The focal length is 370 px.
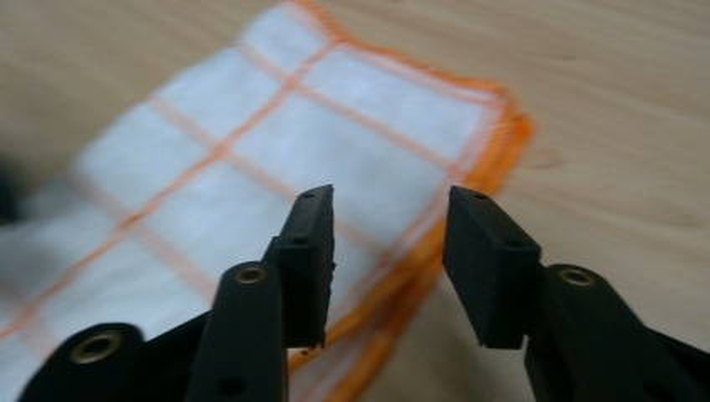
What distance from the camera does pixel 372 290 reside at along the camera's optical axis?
128 mm

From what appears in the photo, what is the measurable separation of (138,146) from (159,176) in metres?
0.02

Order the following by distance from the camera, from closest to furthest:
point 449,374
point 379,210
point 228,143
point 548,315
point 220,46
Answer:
point 548,315 → point 449,374 → point 379,210 → point 228,143 → point 220,46

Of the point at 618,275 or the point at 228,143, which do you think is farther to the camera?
the point at 228,143

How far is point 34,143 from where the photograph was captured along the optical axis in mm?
180

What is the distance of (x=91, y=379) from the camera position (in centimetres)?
5.1

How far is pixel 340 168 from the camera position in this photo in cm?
15.5

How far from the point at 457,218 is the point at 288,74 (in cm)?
13.5

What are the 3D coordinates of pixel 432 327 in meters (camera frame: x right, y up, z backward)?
(0.026, -0.042, -0.120)

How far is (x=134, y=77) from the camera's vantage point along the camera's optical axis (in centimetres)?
19.8

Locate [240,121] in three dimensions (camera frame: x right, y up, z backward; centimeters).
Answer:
(-5.5, 3.8, -17.4)

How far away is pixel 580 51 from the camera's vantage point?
0.585 ft

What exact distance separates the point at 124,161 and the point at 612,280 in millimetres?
204

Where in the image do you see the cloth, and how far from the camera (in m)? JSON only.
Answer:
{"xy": [277, 141], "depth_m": 0.166}

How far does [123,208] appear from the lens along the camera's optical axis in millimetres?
155

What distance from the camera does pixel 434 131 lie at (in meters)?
0.16

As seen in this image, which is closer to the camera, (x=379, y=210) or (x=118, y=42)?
(x=379, y=210)

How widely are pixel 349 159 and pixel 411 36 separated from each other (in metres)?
0.09
